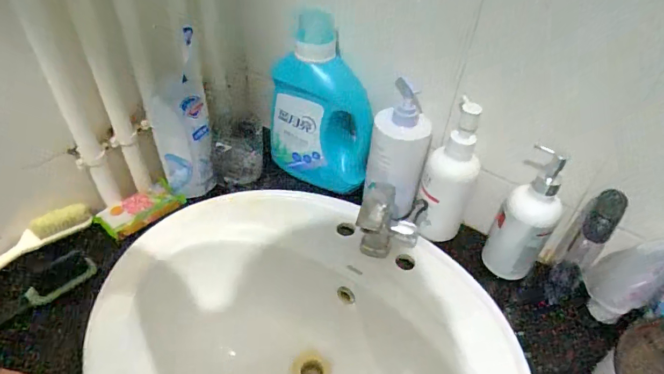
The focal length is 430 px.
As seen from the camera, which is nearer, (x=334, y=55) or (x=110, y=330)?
(x=110, y=330)

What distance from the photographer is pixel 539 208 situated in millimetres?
535

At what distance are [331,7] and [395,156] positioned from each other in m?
0.221

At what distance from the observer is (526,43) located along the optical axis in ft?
1.612

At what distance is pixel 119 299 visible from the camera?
21.91 inches

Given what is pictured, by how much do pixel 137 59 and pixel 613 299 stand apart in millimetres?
692

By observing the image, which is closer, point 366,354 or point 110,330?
point 110,330

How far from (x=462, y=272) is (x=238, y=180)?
0.389 metres

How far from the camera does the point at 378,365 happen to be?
616mm

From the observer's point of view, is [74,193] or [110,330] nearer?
[110,330]

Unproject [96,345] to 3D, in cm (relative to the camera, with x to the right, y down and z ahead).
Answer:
(-28.8, 19.4, 52.5)

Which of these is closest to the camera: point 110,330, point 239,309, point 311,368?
point 110,330

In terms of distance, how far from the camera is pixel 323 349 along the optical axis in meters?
0.626

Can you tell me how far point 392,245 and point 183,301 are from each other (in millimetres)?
298

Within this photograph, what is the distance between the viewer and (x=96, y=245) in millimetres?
603

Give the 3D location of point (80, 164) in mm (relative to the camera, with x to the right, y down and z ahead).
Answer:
(-348, -31, 594)

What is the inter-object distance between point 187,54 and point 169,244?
0.872ft

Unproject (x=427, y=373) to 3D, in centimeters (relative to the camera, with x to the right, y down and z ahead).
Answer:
(13.3, 26.0, 59.6)

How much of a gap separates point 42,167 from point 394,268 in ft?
1.619

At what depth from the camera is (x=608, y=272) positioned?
529 millimetres

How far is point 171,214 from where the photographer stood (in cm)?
63.4

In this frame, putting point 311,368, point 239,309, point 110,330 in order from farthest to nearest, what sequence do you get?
point 311,368, point 239,309, point 110,330

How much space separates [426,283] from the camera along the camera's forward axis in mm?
589
